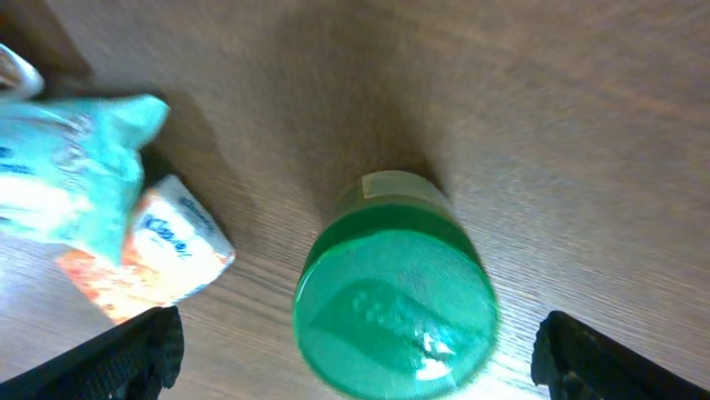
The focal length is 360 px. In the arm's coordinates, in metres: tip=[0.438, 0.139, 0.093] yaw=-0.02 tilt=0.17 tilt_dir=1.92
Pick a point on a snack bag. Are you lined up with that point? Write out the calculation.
Snack bag: at (179, 250)
Spot straight below the gripper: (354, 304)
Gap right in the picture ≈ -0.092 m
Gap up in the picture ≈ -0.014 m (as if seen from straight overhead; perspective puts the point's pixel above the landing spot)
Picture right, in the arm's axes = (cos(yaw), sin(yaw)) = (cos(-0.02), sin(-0.02)) = (1.000, -0.020)
Picture up, in the arm's axes = (-sin(yaw), cos(yaw)) = (0.020, 1.000)
Move = gap right × picture right + gap up × picture up = -0.092 × (1.000, -0.020) + (-0.014) × (0.020, 1.000) = (-0.092, -0.012) m
Goal = tip + move = (0.438, 0.139) + (-0.092, -0.012) = (0.346, 0.127) m
Length of the move = √((-0.092)² + (-0.012)²) = 0.093 m
Lined up (within 0.02 m)? 0.093 ≥ 0.02, so no
